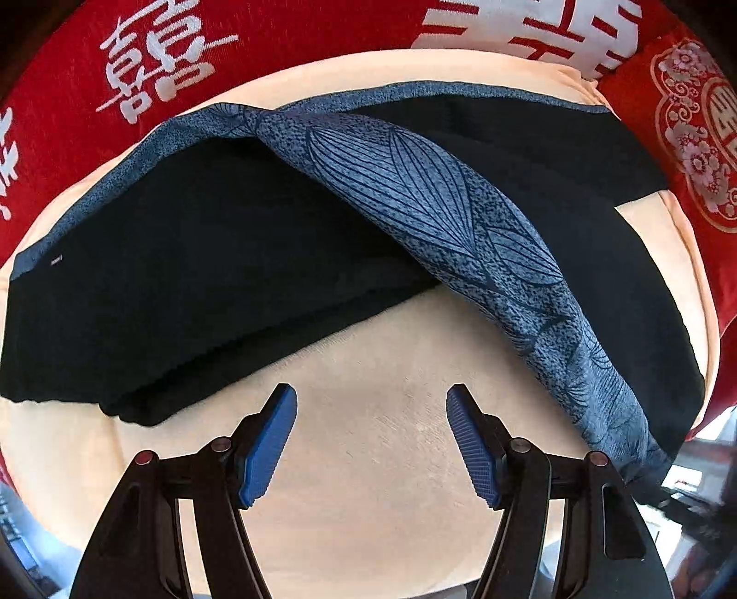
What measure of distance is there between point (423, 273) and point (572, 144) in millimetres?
232

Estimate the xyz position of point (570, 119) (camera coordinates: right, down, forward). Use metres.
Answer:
(0.222, -0.218, 0.201)

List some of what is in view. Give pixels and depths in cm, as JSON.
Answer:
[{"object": "blue patterned waistband strip", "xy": [441, 216], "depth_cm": 12.7}, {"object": "peach cloth", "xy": [368, 460], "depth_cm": 14.2}]

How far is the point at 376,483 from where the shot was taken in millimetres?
140

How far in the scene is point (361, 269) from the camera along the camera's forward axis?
0.477 feet

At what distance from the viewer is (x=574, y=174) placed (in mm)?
182

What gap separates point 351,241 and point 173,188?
0.462ft

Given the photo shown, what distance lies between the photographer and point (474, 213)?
127 mm

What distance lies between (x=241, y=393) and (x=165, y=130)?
21.3 centimetres

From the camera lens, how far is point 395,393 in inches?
5.76

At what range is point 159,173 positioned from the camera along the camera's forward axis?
0.507 ft

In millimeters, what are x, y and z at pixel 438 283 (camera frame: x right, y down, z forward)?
(37, -17, 156)

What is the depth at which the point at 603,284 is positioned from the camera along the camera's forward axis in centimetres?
15.7

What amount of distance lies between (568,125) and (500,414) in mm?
299

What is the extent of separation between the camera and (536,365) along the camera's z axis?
0.13m
